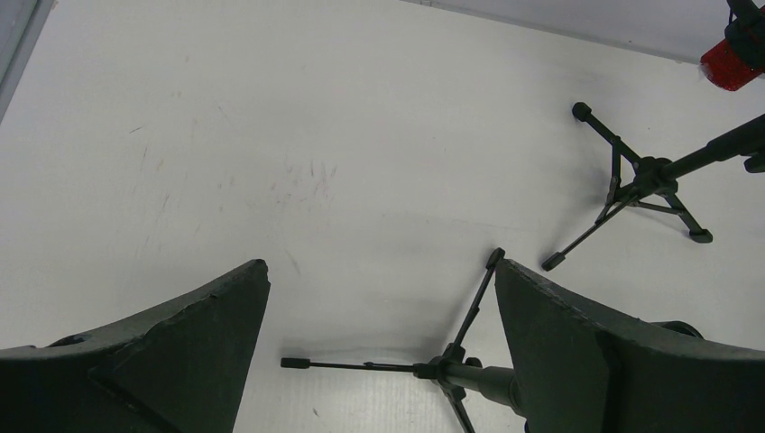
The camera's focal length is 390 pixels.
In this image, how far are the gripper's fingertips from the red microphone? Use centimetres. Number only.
32.6
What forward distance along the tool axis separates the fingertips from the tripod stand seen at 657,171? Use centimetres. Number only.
16.9
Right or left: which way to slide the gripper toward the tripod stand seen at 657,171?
right
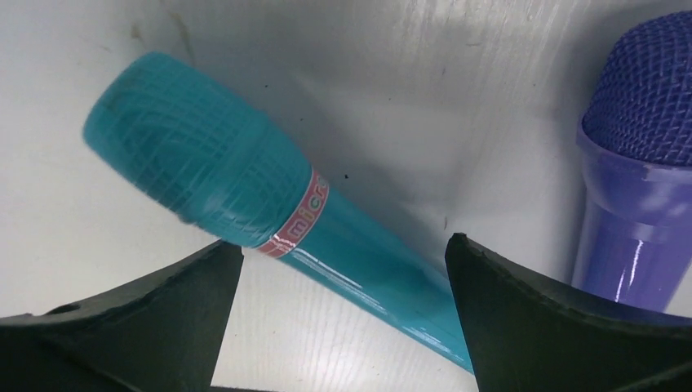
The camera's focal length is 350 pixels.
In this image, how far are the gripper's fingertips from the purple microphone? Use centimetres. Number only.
10.4
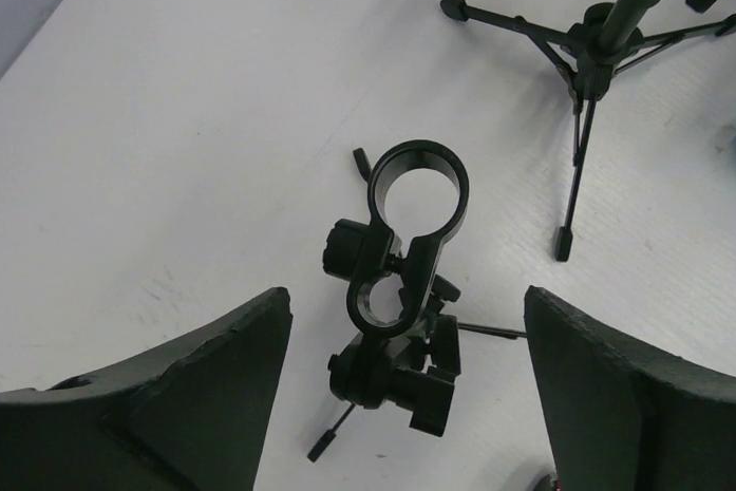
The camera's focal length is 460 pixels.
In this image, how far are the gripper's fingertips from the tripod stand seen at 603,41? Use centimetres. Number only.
17.8
